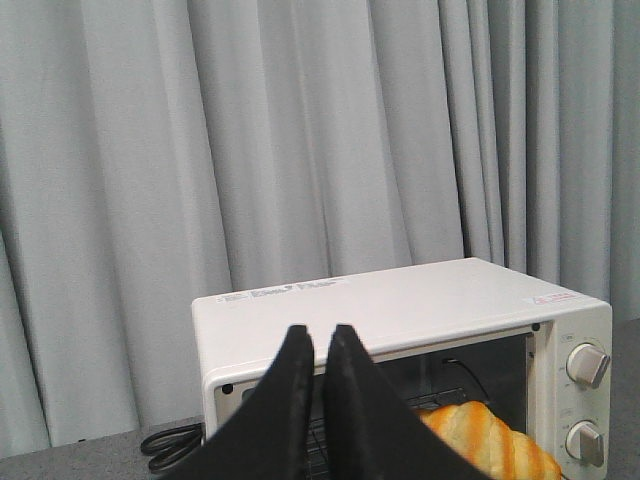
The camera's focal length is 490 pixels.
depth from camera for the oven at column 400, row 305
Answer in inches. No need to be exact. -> approximately 18 inches
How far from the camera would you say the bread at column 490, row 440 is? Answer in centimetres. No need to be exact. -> approximately 40 centimetres
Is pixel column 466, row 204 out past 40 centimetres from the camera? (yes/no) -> yes
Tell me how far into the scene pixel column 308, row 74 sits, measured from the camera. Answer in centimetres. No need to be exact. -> approximately 71 centimetres
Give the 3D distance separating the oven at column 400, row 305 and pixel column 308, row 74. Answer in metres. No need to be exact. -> approximately 0.39 metres
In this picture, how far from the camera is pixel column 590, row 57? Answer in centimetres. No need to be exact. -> approximately 85 centimetres
